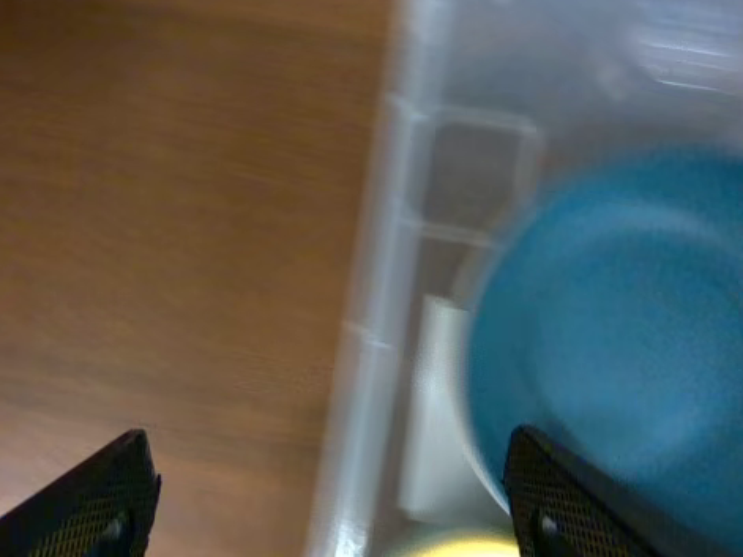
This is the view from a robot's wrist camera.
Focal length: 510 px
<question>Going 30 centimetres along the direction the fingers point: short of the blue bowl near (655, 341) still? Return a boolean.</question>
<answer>false</answer>
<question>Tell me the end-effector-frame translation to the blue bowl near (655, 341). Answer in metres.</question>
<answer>0.171 metres to the right, 0.079 metres down, 0.157 metres forward</answer>
